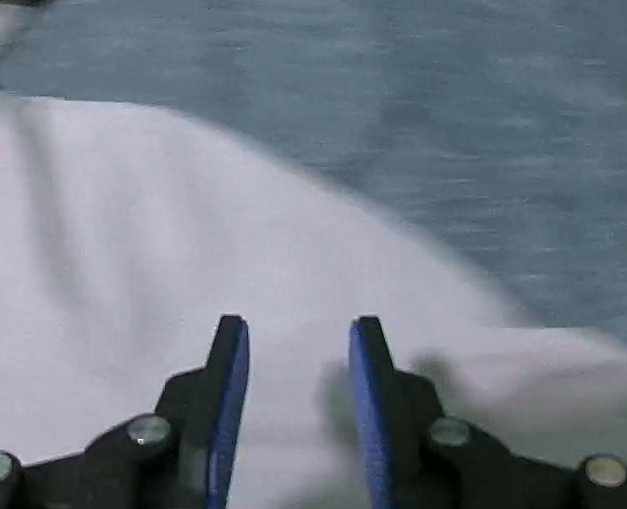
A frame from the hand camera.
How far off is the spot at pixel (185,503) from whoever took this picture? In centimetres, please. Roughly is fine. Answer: 7 centimetres
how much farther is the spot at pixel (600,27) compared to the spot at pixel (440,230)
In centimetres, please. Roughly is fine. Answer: 4 centimetres
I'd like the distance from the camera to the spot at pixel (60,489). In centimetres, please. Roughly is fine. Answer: 7 centimetres
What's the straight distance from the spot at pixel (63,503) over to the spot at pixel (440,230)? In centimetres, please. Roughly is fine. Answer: 19 centimetres
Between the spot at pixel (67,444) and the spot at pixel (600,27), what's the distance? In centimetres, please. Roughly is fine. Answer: 36 centimetres
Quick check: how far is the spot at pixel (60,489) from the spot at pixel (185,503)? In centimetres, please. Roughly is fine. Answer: 2 centimetres
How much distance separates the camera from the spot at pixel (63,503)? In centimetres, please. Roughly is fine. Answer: 7 centimetres
